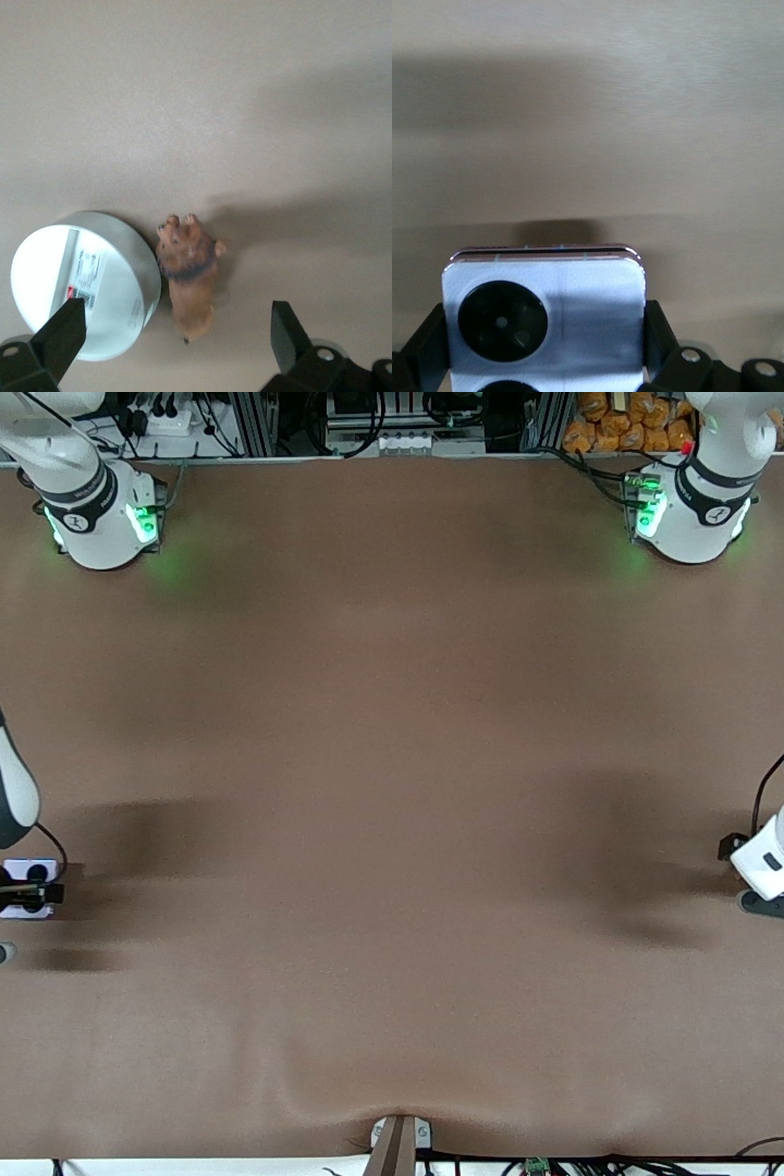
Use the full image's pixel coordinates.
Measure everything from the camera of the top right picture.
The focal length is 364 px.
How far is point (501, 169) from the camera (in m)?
0.16
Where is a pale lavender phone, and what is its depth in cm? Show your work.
Pixel: (542, 315)
Edges: (448, 327), (642, 322)
Apparent size = √((642 − 448)² + (327 − 322)²) = 194 px
Physical size ≈ 6.9 cm
Distance = focal length × physical size / apparent size = 364 × 6.9 / 194 = 12.9 cm
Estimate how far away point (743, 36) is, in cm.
14.7
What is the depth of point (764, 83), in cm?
15.2
